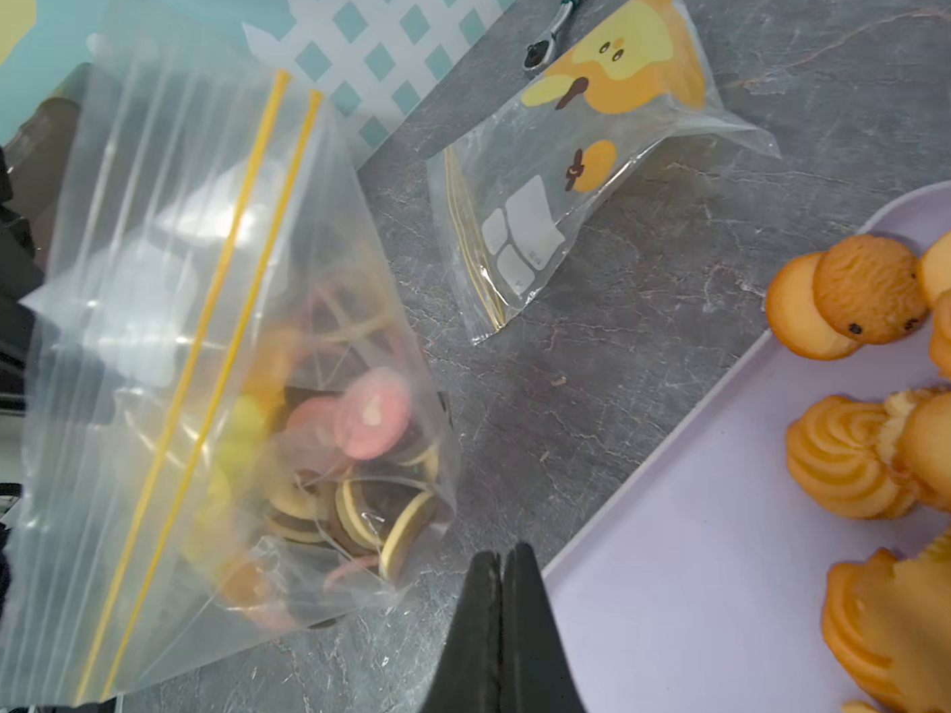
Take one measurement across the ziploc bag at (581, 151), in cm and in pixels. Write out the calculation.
True span: about 20.5 cm
Opposite edges: (440, 241), (711, 71)
Span in the image = sqrt((711 - 440)^2 + (241 - 71)^2) = 320 px
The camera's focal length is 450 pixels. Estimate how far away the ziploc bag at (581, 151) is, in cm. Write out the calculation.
Depth = focal length * true span / span in the image = 450 * 20.5 / 320 = 28.8 cm
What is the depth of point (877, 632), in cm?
13.2
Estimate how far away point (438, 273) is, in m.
0.367
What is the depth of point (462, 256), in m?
0.331
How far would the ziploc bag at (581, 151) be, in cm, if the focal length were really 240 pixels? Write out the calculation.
Depth = focal length * true span / span in the image = 240 * 20.5 / 320 = 15.4 cm
